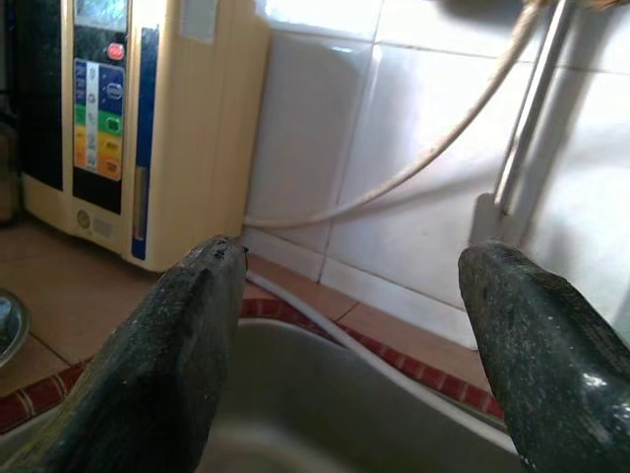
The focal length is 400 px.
please estimate depth for the surface at (x=281, y=100)
Answer in a sentence.
=> It's roughly 46.7cm from the lens.
please estimate depth for the surface at (x=572, y=270)
Answer in a sentence.
=> It's roughly 35.5cm from the lens.
please estimate depth for the surface at (x=557, y=147)
Answer in a sentence.
=> It's roughly 34.5cm from the lens.
please estimate depth for the surface at (x=359, y=197)
Answer in a sentence.
=> It's roughly 42.8cm from the lens.
please estimate depth for the surface at (x=611, y=176)
Answer in a sentence.
=> It's roughly 33.2cm from the lens.
please estimate depth for the surface at (x=394, y=399)
Answer in a sentence.
=> It's roughly 34.5cm from the lens.
How distant is the surface at (x=359, y=197) from the surface at (x=572, y=270)? Tell me briefly.
=> Approximately 21.4cm.
